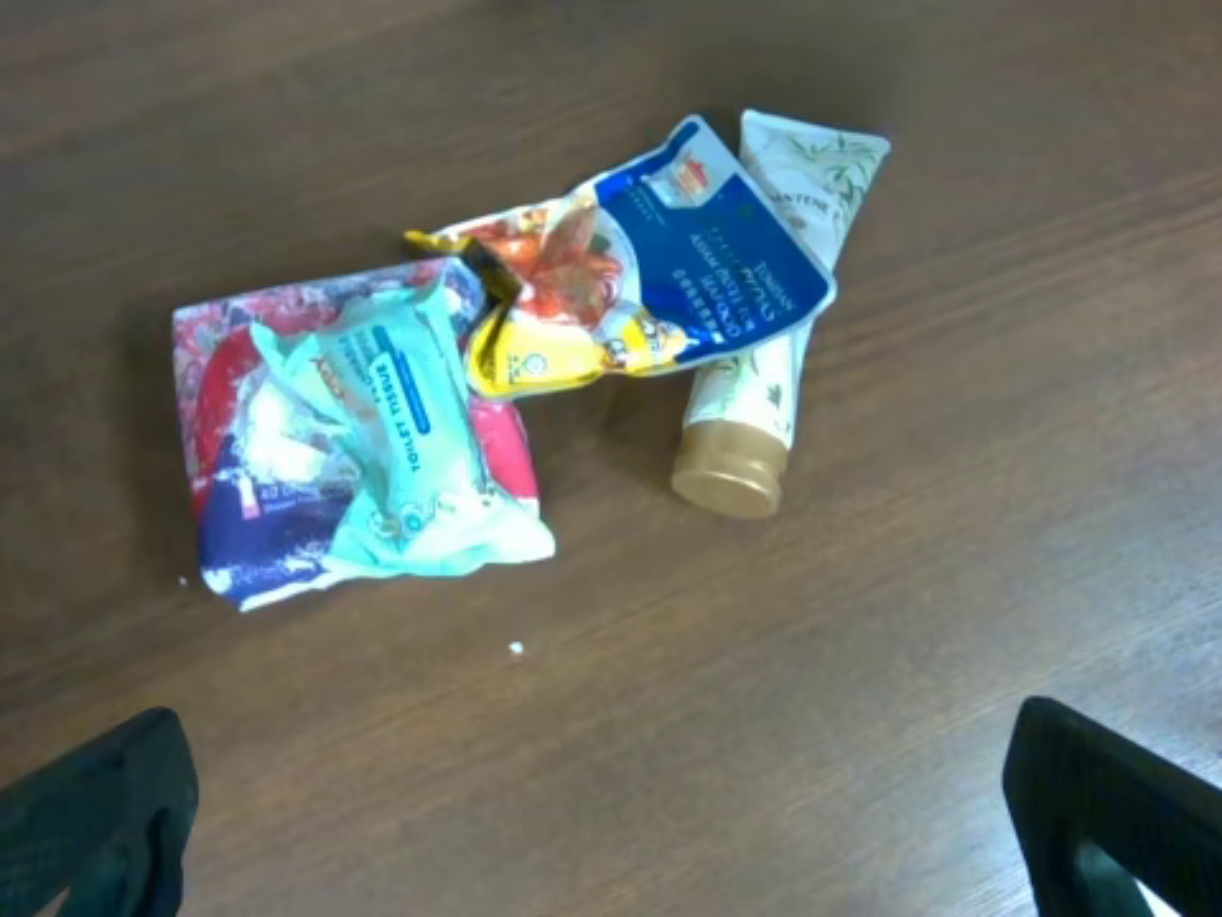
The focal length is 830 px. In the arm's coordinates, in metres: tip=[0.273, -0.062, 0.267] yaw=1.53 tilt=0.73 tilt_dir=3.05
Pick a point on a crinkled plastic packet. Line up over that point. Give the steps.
Crinkled plastic packet: pixel (663, 266)
Spot straight below the gripper: (571, 710)
Error right in the picture ≈ 0.039 m
Error up in the picture ≈ 0.195 m
Picture right, in the arm's axes = (cos(yaw), sin(yaw)) = (cos(1.53), sin(1.53)) = (0.041, 0.999)
Picture up, in the arm's axes = (-sin(yaw), cos(yaw)) = (-0.999, 0.041)
Move = error right × picture right + error up × picture up = 0.039 × (0.041, 0.999) + 0.195 × (-0.999, 0.041) = (-0.193, 0.047) m
New position = tip + move = (0.273, -0.062) + (-0.193, 0.047) = (0.080, -0.015) m
Distance to move = √((-0.193)² + 0.047²) = 0.199 m
Lined up already (within 0.02 m)? 0.199 ≥ 0.02, so no
